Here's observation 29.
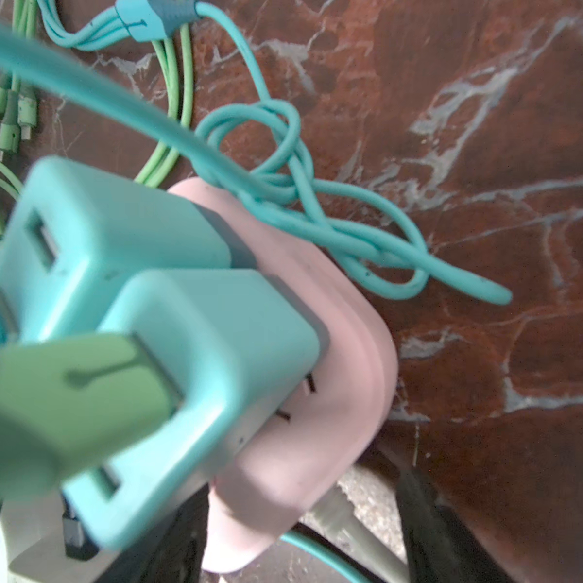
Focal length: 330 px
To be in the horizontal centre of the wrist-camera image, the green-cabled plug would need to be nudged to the right.
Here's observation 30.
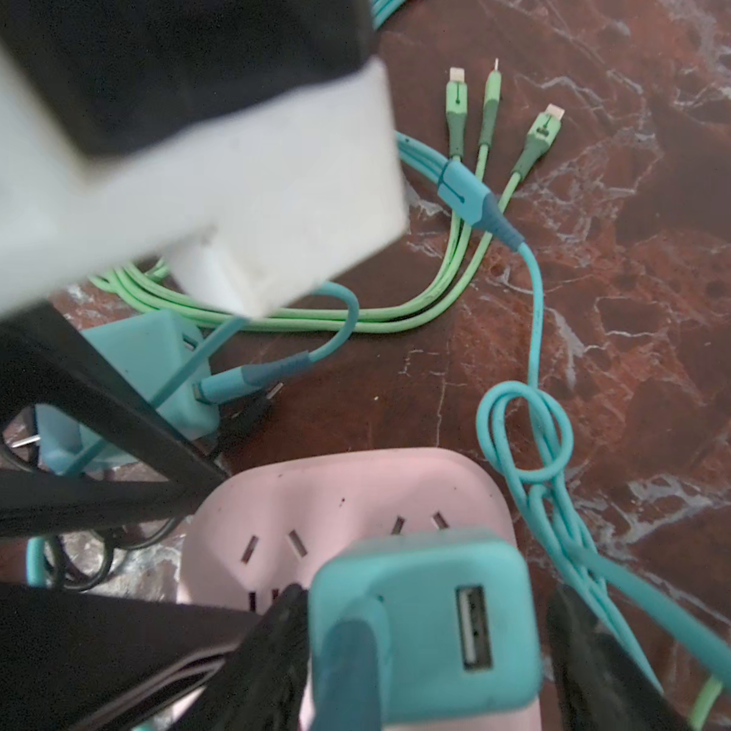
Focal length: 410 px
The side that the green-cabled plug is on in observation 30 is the right.
